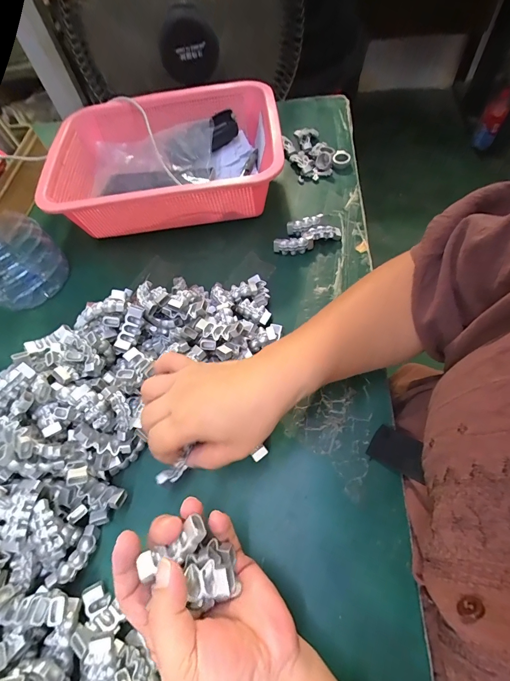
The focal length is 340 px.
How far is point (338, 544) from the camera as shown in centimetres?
27.1

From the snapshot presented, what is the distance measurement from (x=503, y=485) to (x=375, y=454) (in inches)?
4.94

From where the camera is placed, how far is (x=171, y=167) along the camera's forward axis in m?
0.457

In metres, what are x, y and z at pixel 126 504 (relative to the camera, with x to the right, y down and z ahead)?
(-0.117, 0.148, 0.304)

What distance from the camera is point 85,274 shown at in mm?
440

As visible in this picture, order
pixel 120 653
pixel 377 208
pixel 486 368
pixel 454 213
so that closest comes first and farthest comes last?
1. pixel 486 368
2. pixel 120 653
3. pixel 454 213
4. pixel 377 208

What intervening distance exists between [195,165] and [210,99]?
0.112 m

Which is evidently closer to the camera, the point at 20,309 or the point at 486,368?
the point at 486,368

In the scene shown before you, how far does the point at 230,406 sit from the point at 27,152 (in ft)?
1.836

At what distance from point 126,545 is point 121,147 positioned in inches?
20.93

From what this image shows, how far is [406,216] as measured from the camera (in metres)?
1.478

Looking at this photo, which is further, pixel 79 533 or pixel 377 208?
pixel 377 208

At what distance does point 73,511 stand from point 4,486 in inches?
2.24

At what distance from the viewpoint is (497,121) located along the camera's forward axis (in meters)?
1.568

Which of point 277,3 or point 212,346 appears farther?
point 277,3

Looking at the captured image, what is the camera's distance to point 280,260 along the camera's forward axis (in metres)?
0.423

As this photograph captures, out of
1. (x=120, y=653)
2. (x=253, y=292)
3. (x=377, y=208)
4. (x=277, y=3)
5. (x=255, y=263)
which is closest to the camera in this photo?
(x=120, y=653)

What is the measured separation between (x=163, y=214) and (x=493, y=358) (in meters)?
0.391

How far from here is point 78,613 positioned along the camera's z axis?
0.252m

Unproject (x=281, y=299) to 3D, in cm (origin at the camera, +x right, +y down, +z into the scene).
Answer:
(3.0, -4.8, 38.7)

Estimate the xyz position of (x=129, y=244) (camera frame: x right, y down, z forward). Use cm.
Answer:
(-17.2, -13.1, 45.9)

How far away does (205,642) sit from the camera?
0.177m

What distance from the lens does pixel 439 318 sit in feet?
0.910
